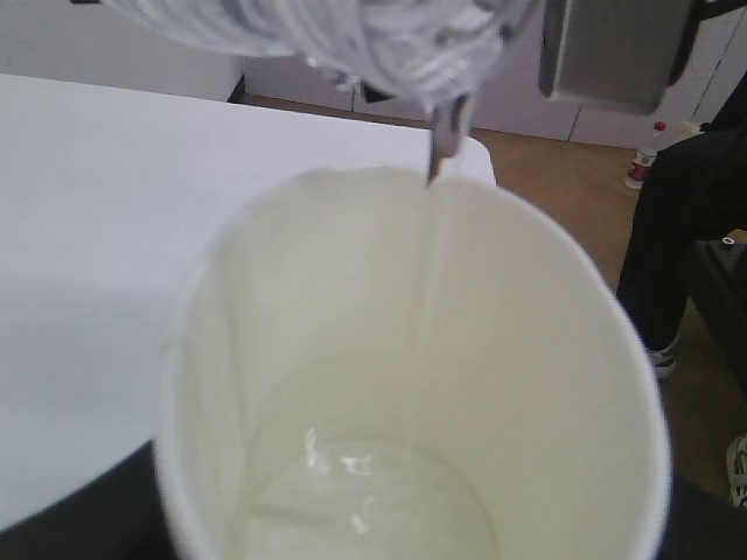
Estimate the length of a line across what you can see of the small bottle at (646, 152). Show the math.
Real size ≈ 23.6 cm
Edge pixels: (630, 186), (662, 122)
Size in pixels = √((662 − 630)² + (186 − 122)²) = 72 px
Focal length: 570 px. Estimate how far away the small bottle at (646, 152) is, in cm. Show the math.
Distance from the camera = focal length × real size / size in pixels = 570 × 23.6 / 72 = 186.8 cm
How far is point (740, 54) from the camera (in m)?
1.98
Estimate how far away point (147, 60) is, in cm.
121.9
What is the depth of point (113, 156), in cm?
40.7
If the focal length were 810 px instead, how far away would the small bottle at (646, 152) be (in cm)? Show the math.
Distance from the camera = focal length × real size / size in pixels = 810 × 23.6 / 72 = 265.5 cm
